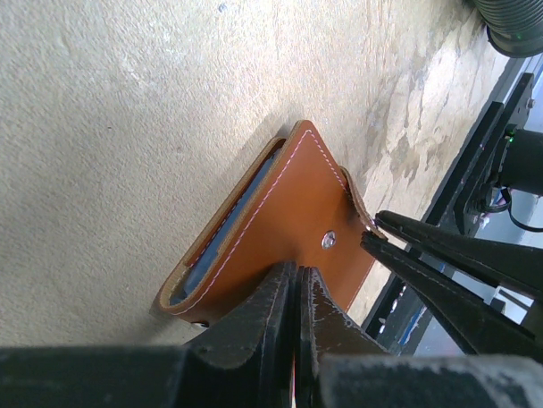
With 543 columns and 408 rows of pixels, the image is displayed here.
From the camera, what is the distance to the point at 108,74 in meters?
0.10

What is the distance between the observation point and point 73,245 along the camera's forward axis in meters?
0.10

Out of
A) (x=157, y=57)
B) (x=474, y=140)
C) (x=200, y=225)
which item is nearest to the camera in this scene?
(x=157, y=57)

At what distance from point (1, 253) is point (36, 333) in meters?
0.02

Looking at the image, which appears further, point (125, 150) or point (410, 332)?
point (410, 332)

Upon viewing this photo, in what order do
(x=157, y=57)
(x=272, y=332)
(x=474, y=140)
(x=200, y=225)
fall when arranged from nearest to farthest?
1. (x=272, y=332)
2. (x=157, y=57)
3. (x=200, y=225)
4. (x=474, y=140)

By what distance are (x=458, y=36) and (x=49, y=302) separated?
10.49 inches

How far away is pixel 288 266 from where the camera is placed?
141mm

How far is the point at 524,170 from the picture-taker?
13.88 inches

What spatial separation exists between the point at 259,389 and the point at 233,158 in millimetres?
87

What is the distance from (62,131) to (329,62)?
102 mm

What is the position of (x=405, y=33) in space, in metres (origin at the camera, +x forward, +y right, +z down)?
(0.191, 0.069, -0.088)

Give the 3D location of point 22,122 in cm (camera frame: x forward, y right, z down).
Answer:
(8.7, -5.2, -1.7)

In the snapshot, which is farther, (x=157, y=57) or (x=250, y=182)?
(x=250, y=182)

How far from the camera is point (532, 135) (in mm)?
356

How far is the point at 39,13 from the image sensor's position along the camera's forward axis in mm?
84

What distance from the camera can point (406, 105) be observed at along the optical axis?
217 millimetres

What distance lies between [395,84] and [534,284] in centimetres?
12.8

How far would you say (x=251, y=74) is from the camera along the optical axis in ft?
0.42

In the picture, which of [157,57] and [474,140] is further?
[474,140]

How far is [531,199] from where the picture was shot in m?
0.40

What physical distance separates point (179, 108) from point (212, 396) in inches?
3.38

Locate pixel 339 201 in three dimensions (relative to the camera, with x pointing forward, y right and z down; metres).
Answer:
(0.164, 0.030, -0.001)
